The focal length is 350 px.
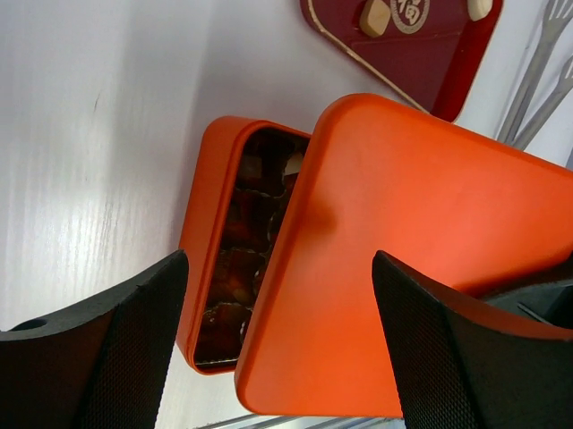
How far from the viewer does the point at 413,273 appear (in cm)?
11.3

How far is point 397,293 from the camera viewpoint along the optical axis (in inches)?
4.60

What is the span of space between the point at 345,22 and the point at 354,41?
18 mm

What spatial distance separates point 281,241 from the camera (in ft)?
0.557

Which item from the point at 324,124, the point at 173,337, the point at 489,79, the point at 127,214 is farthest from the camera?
the point at 489,79

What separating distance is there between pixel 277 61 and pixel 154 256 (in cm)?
17.6

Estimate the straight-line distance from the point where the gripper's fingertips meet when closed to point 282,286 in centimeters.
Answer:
2.9

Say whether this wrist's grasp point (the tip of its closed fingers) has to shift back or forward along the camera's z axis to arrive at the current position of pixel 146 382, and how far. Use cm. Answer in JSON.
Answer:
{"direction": "back", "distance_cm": 4.5}

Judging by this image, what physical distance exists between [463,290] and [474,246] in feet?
0.091

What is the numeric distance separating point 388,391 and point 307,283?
10.2 centimetres

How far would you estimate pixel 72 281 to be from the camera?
0.232 meters

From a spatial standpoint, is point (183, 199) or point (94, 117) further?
point (183, 199)

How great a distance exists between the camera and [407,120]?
159 mm

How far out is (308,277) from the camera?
0.173 metres

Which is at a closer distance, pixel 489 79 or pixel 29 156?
pixel 29 156

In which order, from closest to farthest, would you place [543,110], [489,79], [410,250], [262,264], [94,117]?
[410,250] → [94,117] → [262,264] → [489,79] → [543,110]

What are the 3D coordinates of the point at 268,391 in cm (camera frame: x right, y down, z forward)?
(-1.1, 9.7, 19.3)

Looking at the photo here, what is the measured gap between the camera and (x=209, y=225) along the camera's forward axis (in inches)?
8.91

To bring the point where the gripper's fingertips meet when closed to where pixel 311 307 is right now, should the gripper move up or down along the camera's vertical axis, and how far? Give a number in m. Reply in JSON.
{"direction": "down", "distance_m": 0.028}

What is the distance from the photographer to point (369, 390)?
21.2 cm

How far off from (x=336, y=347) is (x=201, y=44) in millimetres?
211

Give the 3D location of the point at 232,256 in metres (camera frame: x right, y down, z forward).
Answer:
(-0.044, 0.031, 0.279)

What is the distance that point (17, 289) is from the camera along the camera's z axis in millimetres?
215

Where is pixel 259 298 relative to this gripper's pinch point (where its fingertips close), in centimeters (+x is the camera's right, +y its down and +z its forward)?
(-1.1, 2.5, 3.4)

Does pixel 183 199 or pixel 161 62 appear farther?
pixel 183 199

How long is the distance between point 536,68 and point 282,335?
21.39 inches

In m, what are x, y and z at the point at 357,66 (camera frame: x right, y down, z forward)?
(0.063, -0.135, 0.315)
